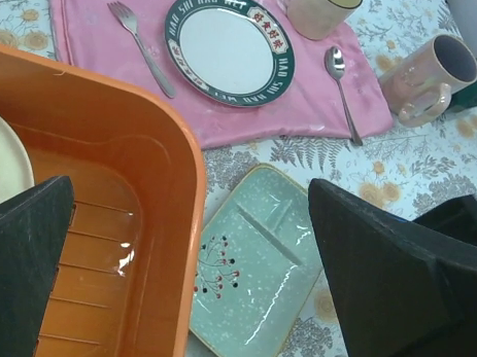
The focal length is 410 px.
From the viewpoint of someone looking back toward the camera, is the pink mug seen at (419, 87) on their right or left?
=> left
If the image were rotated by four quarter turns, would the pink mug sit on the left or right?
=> right
